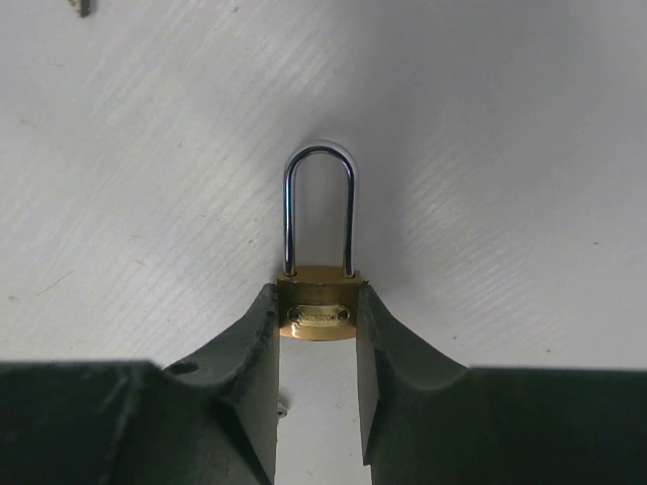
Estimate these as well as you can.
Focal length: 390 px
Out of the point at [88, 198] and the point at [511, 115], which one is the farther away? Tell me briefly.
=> Farther: the point at [88, 198]
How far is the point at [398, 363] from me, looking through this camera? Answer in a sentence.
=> I'd estimate 7.6 centimetres.
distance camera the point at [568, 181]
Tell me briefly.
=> Depth: 12.6 centimetres.
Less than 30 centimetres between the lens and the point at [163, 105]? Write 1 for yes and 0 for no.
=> 1
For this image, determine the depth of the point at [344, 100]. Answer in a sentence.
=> I'd estimate 11.9 centimetres.
